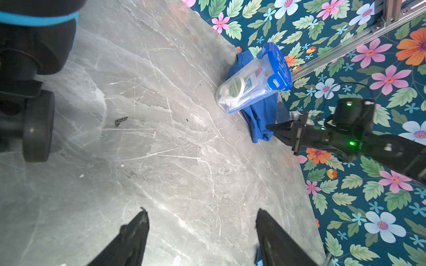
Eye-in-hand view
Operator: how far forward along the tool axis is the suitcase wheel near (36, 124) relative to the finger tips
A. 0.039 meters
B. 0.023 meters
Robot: A
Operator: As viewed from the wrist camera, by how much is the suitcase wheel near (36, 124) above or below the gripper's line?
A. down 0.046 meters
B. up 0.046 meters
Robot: B
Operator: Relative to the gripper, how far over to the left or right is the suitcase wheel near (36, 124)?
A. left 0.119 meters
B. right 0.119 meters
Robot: A
